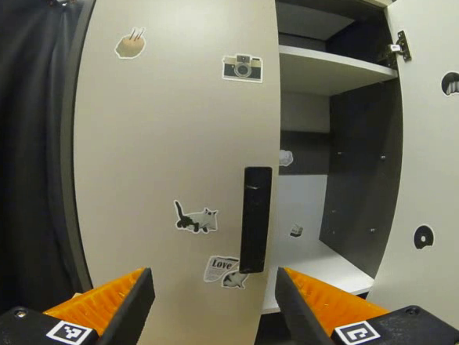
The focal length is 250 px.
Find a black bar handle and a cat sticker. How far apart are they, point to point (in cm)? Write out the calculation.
Black bar handle: pixel (256, 172), depth ≈ 25.8 cm
Cat sticker: pixel (196, 222), depth ≈ 29.2 cm
Offset in the image plane ≈ 9.5 cm
Depth offset = 29.2 - 25.8 = 3.4 cm
Straight-line distance = sqrt(offset in the image plane^2 + depth offset^2) = sqrt(9.5^2 + 3.4^2) = 10.1 cm
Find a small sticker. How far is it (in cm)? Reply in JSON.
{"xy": [131, 45], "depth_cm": 26.1}
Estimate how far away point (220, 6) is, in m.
0.270
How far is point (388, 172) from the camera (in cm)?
37.9
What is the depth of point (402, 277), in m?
0.289
